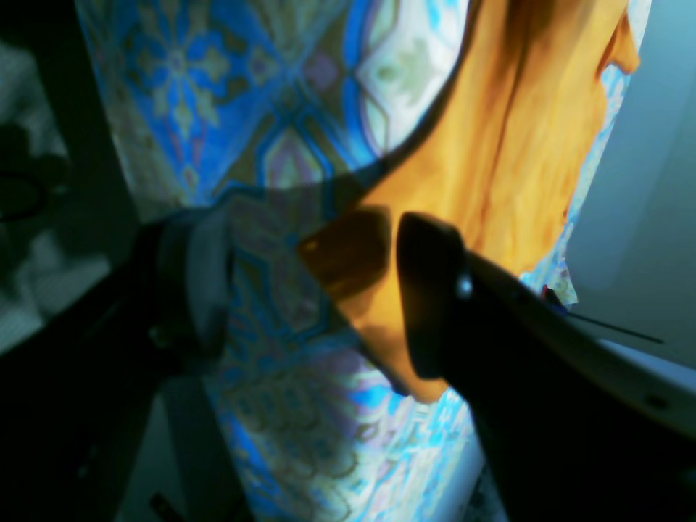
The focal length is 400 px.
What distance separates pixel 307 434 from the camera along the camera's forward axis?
0.646 ft

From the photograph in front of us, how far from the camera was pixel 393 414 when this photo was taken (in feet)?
0.650

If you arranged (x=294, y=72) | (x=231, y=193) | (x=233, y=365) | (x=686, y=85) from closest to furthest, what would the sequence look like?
(x=294, y=72), (x=231, y=193), (x=233, y=365), (x=686, y=85)

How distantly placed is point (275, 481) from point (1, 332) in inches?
31.48

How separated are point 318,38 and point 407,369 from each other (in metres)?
0.126

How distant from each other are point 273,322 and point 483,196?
0.106 meters

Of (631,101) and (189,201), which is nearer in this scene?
(189,201)

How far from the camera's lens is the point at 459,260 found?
88 mm

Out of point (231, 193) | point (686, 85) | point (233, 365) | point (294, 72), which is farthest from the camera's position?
point (686, 85)

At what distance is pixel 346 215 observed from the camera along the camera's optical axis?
4.88 inches

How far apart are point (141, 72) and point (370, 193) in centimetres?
12.1

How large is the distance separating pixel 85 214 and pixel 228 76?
0.835 metres

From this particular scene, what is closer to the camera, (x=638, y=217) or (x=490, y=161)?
(x=490, y=161)

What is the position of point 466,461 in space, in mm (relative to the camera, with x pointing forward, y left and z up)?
(644, -184, -316)

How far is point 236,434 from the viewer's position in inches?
9.70

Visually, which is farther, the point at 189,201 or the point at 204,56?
the point at 189,201

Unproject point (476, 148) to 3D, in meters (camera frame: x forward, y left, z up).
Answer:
(0.155, -0.048, 0.042)

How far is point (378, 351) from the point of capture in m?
0.158

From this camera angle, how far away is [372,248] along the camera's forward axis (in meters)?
0.130

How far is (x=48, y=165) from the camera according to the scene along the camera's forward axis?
27.87 inches

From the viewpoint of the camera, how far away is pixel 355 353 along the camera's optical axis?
0.525ft

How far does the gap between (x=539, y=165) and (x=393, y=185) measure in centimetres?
25.7

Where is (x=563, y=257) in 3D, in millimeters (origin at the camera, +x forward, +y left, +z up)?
(859, -435, 6)
